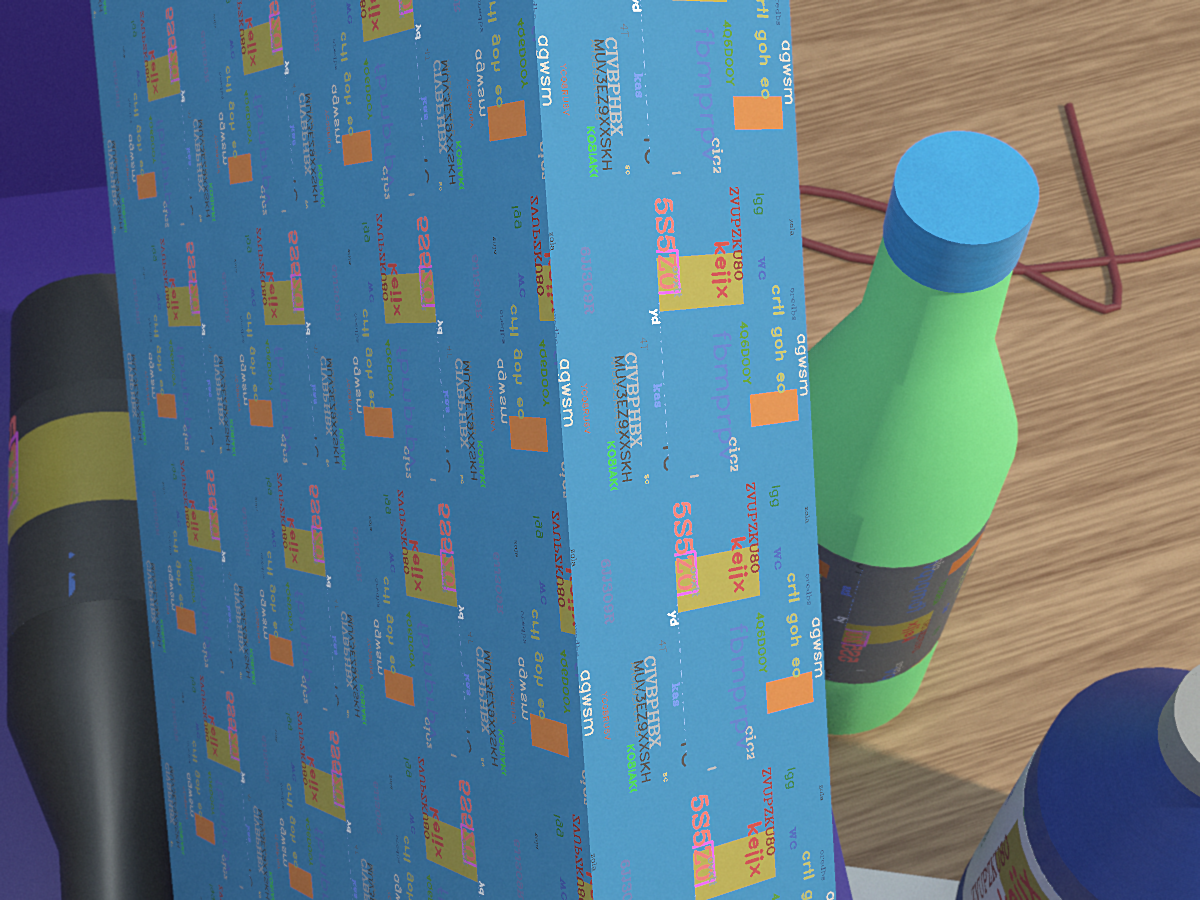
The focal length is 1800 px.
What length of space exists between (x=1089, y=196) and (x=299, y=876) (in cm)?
40.2

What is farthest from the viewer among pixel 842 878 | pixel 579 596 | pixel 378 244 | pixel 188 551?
pixel 188 551

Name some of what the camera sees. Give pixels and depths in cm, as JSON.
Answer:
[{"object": "bottle", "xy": [914, 420], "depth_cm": 41.9}]

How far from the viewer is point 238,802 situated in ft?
1.429

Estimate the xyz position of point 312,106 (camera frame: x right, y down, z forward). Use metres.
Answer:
(-0.058, -0.069, 0.364)

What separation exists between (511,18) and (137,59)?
164mm

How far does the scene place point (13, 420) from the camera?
1.823 feet

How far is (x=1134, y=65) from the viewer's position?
70.0 centimetres

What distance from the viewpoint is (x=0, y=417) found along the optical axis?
0.610 metres

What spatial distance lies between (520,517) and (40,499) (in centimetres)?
26.0

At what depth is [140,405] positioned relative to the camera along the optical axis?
1.500ft

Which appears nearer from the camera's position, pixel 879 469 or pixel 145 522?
pixel 879 469

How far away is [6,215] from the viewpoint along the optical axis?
0.653 meters

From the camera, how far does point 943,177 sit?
1.233ft

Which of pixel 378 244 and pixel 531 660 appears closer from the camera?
pixel 531 660

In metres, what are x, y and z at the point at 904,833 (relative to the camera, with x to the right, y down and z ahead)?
(0.092, 0.115, 0.543)

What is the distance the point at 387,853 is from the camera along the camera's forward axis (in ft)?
1.230

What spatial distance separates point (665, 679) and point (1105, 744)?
14.8 cm
